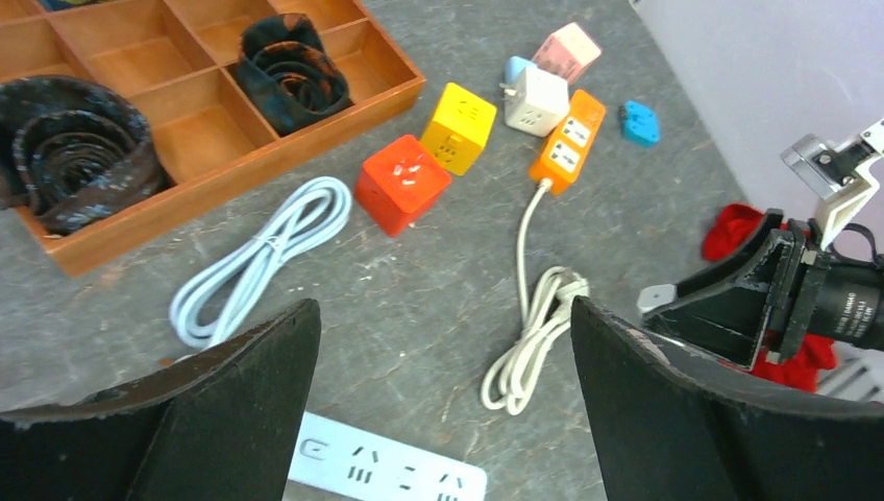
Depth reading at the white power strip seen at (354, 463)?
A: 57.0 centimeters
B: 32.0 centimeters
B

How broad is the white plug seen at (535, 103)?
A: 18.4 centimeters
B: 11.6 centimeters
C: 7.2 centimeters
C

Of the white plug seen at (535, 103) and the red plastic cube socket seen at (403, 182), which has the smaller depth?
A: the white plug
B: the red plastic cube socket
B

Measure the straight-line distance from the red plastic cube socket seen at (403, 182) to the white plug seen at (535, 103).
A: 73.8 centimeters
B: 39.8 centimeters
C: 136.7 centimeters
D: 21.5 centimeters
D

